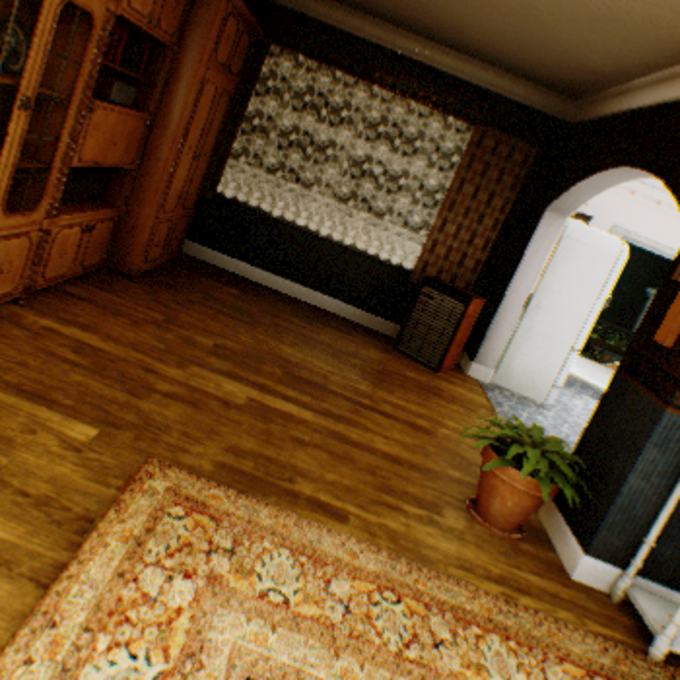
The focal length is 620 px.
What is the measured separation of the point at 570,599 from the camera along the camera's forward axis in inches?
136

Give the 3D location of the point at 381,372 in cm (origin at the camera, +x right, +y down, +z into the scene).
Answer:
(39, 29, 598)

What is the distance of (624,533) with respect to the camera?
360 cm

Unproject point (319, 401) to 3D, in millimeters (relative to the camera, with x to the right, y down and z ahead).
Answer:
(-160, 439, 4641)

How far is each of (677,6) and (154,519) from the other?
3.97m

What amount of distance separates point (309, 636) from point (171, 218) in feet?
14.7

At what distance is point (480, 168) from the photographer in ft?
22.6

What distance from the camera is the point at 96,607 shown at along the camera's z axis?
2.06m

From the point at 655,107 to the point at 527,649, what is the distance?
4.16 m

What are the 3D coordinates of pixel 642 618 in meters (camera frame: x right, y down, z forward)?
(1.64, 1.51, 3.57)

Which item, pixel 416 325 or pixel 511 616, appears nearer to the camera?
pixel 511 616

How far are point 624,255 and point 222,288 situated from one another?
14.5ft

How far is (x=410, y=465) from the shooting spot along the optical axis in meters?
4.23

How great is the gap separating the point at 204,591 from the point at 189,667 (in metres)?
0.34

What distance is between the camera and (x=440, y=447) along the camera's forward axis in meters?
4.75

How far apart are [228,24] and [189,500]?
4.14 metres

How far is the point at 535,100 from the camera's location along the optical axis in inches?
265

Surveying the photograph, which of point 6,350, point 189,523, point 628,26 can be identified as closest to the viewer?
point 189,523

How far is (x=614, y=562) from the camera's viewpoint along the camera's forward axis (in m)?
3.65

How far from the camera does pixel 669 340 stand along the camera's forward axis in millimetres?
3553

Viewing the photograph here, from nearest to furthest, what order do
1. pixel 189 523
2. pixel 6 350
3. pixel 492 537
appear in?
pixel 189 523 < pixel 6 350 < pixel 492 537

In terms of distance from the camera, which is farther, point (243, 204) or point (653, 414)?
point (243, 204)

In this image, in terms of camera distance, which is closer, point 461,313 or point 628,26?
point 628,26
